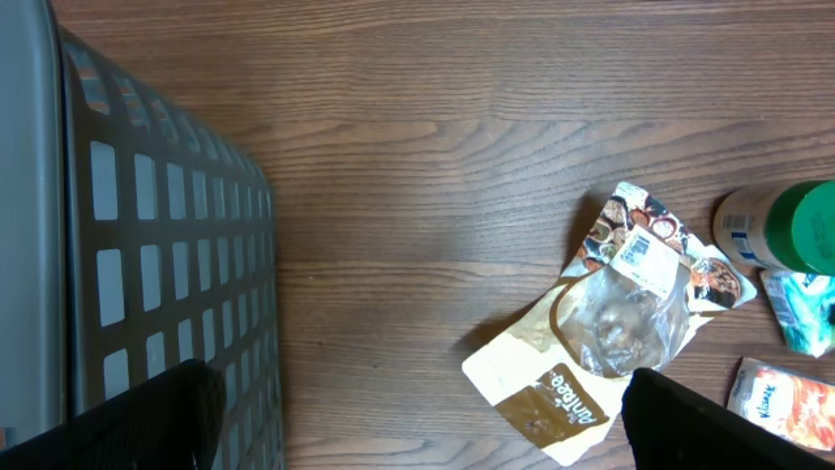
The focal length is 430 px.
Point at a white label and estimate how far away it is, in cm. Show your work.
Position in the image: (645, 261)
Edge pixels: (623, 245), (675, 280)
Apparent span = sqrt((675 - 623)^2 + (280 - 245)^2) = 63 px
Physical span ≈ 4.9 cm
Depth = focal length * physical span / apparent span = 430 * 4.9 / 63 = 33.4 cm
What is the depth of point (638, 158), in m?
0.36
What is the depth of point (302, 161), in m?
0.38
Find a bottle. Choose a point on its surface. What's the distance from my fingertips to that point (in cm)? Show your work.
Where the fingertips would meet: at (415, 386), depth ≈ 9.5 cm
Bottle: at (775, 217), depth ≈ 29.2 cm
Ahead = object depth - fingertip depth = 29.2 - 9.5 = 19.7 cm
Right of the fingertips ≈ 24.9 cm
Down from the fingertips ≈ -4.7 cm
Straight-line distance = sqrt(ahead^2 + right^2 + down^2) = sqrt(19.7^2 + 24.9^2 + (-4.7)^2) = 32.1 cm
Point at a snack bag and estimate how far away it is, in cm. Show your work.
Position in the image: (609, 325)
Edge pixels: (520, 431), (691, 234)
Apparent span = sqrt((691 - 520)^2 + (431 - 234)^2) = 261 px
Physical span ≈ 20.7 cm
Depth = focal length * physical span / apparent span = 430 * 20.7 / 261 = 34.1 cm
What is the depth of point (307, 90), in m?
0.37
